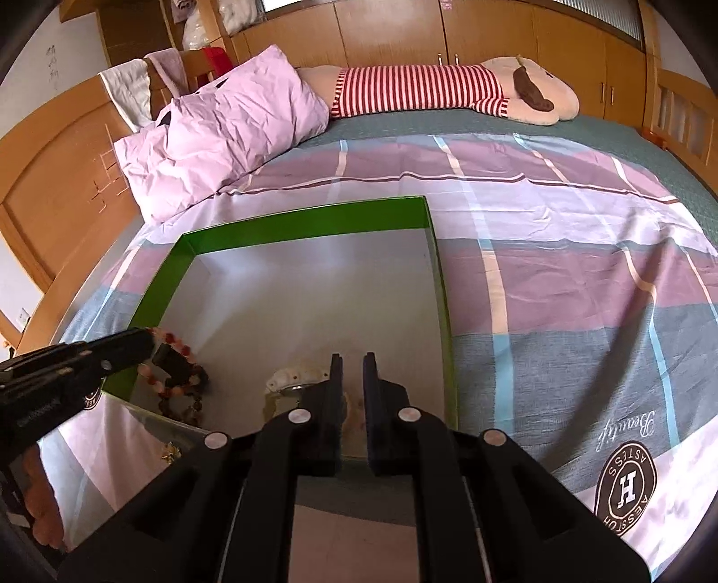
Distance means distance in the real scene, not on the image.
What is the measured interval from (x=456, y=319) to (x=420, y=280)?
54 mm

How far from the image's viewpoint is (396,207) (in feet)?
0.770

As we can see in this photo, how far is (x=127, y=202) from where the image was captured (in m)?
0.494

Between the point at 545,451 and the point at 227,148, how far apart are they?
26.37 inches

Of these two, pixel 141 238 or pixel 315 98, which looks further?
pixel 315 98

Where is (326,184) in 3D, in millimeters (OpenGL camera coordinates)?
(-47, 179, -431)

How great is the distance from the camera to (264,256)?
0.293 metres

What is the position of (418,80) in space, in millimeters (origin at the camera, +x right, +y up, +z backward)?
(193, 639, -632)

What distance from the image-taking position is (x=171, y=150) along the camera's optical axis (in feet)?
1.552

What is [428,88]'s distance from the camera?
635 mm

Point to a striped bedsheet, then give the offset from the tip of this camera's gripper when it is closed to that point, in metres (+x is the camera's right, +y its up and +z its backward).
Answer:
(561, 278), offset (0.208, 0.051, -0.093)

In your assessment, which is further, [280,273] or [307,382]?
[280,273]

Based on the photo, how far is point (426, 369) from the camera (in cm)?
20.0

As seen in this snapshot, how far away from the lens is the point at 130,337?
12.0 cm

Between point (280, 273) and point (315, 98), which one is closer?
point (280, 273)

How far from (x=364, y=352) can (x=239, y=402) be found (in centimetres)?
11.6

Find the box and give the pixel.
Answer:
[310,224]

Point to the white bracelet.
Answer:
(294, 377)

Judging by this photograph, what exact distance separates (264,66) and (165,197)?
1.381 ft

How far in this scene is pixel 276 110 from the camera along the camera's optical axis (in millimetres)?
531
